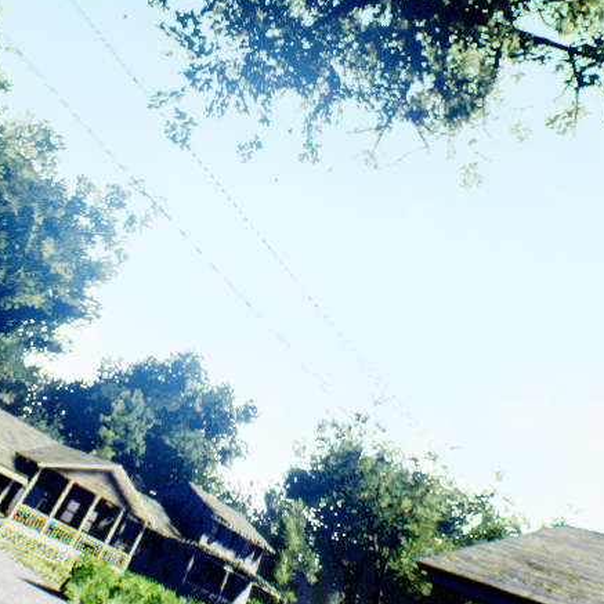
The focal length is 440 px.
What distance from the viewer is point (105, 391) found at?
63.2 metres

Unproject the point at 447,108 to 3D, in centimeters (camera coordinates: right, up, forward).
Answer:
(330, 456, 1024)

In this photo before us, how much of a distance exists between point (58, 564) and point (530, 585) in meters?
34.3

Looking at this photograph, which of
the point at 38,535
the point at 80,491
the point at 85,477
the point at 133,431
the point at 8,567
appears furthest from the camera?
the point at 133,431

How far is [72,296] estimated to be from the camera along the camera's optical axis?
190 feet

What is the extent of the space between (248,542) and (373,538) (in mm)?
17979

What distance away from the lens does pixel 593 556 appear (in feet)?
21.5

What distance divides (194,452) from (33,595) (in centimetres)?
4619

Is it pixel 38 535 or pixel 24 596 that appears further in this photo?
pixel 38 535

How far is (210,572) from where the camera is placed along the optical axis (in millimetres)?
49721

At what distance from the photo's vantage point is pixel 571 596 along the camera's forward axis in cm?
439

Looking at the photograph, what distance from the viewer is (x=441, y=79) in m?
9.61

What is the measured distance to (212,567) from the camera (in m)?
49.9

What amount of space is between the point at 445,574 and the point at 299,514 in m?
85.1

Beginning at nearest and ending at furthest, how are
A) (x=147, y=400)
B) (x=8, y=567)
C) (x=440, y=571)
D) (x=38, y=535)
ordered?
(x=440, y=571)
(x=8, y=567)
(x=38, y=535)
(x=147, y=400)

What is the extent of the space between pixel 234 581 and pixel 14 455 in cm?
3147

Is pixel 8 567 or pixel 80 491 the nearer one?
pixel 8 567

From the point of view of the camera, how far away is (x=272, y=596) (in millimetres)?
75926

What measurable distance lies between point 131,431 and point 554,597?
66855 millimetres

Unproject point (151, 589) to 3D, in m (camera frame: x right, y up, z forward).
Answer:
(-8.13, -14.86, 24.38)

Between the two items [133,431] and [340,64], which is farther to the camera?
[133,431]

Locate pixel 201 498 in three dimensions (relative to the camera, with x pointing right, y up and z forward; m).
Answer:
(-11.76, -21.55, 51.43)

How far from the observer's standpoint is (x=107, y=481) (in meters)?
33.0
